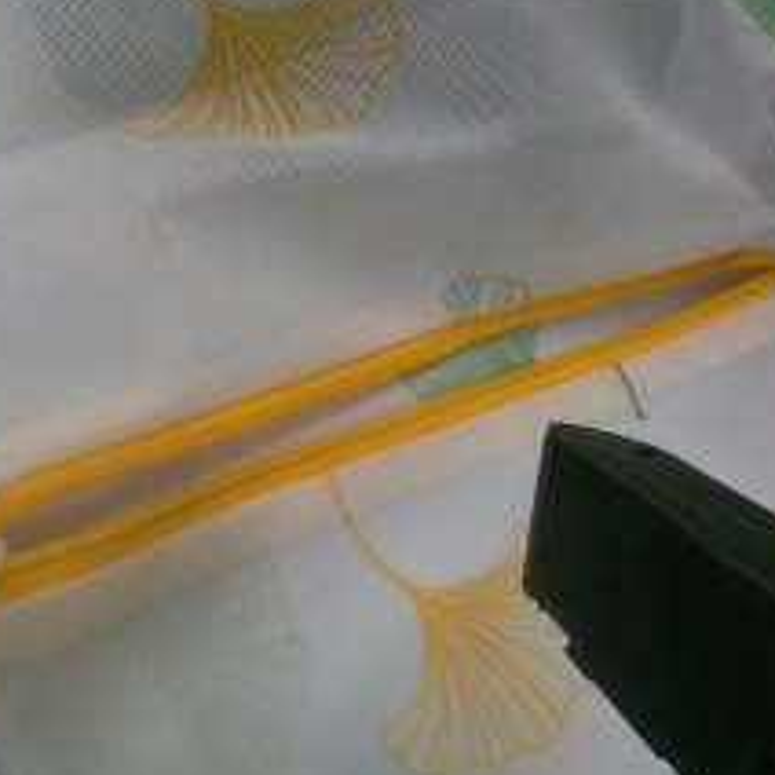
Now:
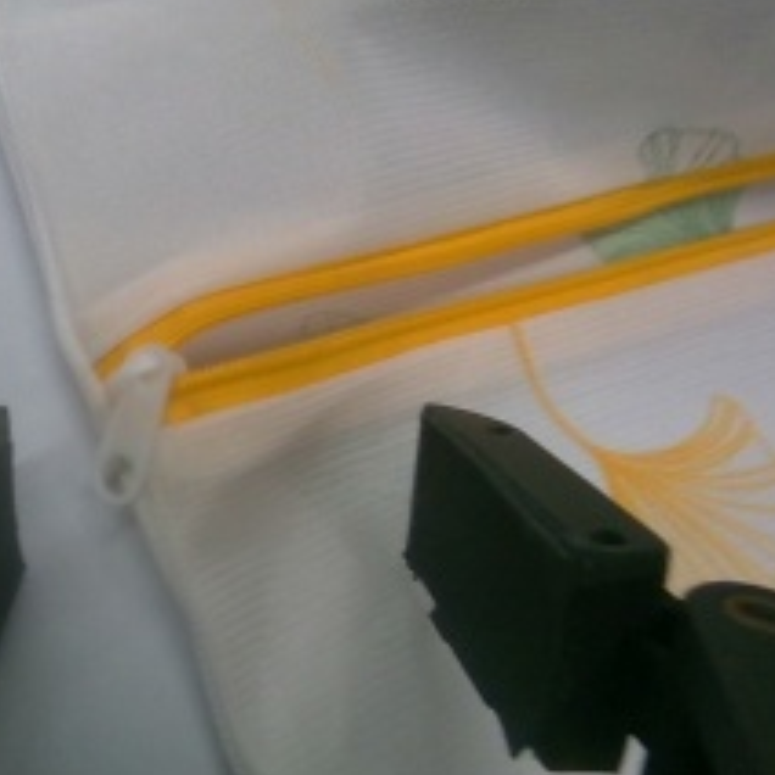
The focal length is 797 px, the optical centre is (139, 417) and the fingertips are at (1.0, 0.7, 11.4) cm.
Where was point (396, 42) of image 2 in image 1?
[213, 216]
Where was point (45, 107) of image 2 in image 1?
out of view
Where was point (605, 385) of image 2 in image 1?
[417, 523]
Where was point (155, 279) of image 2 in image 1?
out of view
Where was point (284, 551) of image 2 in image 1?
[112, 722]
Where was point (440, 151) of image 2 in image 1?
[264, 307]
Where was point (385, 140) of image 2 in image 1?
[211, 300]
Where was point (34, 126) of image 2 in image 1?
out of view
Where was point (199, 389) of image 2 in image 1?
[16, 573]
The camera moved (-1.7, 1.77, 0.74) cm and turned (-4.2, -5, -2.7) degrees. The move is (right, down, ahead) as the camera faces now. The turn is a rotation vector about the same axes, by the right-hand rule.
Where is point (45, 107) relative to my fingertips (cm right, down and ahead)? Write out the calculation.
Same point in image 1: out of view, so can't triangulate
Depth ≈ 14.4 cm
Right of the camera = (x - centre x) * depth / focal length = (45 - 139) * 14.4 / 797 = -1.7 cm
Down from the camera = (y - centre y) * depth / focal length = (107 - 417) * 14.4 / 797 = -5.6 cm
From the fingertips = (right, down, depth) - fingertips = (-1.7, -5.6, 14.4) - (1.0, 0.7, 11.4) = (-2.7, -6.3, 3.0) cm
Between the fingers? no
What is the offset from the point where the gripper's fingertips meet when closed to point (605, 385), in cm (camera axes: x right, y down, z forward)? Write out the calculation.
Same point in image 1: (417, 523)
Lens distortion: small
With the camera's turn undone = (417, 523) rotated by (4.2, 5, 2.7) degrees = (491, 482)
Parallax in x = 491 - 605 = -114 px
Pixels from centre = 491 - 139 = 352 px
Depth = (focal length * move right - pixels from centre * move ahead) / parallax = (797 * (-1.7) - 352 * 0.74) / (-114) = (-1354.9 - 260.48) / (-114) = -1615.38 / (-114) = 14.2 cm
Right of the camera = (x - centre x) * depth / focal length = (605 - 139) * 14.2 / 797 = 8.3 cm
Down from the camera = (y - centre y) * depth / focal length = (385 - 417) * 14.2 / 797 = -0.6 cm
From the fingertips = (right, down, depth) - fingertips = (8.3, -0.6, 14.2) - (1.0, 0.7, 11.4) = (7.3, -1.3, 2.8) cm
Between the fingers? no
